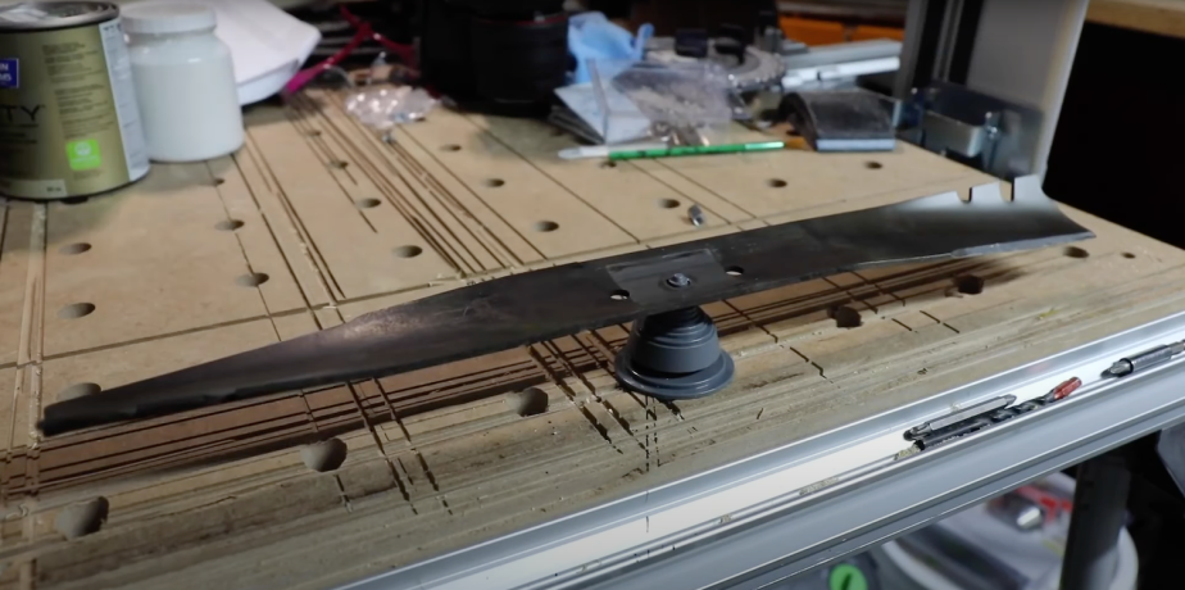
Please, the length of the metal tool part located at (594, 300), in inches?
17.9 inches
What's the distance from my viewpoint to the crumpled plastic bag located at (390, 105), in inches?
33.5 inches
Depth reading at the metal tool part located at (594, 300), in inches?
20.9 inches
